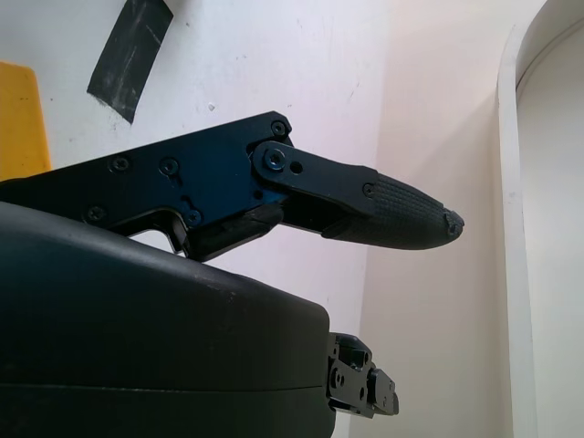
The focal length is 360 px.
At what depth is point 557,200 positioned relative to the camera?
0.57 metres

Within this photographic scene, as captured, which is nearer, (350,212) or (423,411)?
(350,212)

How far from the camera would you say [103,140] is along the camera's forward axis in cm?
18.1

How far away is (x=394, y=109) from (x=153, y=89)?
0.53 m

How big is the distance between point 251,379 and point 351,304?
46.7cm

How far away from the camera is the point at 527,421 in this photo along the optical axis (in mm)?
377

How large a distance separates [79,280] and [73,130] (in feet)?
0.48

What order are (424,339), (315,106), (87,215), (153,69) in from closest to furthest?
(87,215) → (153,69) → (315,106) → (424,339)

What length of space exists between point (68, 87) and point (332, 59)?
1.149ft

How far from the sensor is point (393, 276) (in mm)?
559

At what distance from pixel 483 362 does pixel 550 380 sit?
11.0cm

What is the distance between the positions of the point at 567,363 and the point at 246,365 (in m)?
0.61

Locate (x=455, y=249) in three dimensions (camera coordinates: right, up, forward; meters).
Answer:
(0.238, -0.045, 0.545)

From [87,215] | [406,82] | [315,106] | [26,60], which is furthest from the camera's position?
[406,82]

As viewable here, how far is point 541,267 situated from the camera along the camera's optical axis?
1.805ft

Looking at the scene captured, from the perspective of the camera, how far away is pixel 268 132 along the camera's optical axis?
8.9 cm

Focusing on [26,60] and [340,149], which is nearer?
[26,60]

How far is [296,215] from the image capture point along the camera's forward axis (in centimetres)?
9.4

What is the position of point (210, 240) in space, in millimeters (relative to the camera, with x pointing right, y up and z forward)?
(-20, -5, 81)

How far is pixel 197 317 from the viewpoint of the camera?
65mm

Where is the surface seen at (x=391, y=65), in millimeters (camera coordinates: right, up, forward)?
(178, 299, 690)

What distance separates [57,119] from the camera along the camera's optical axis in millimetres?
161
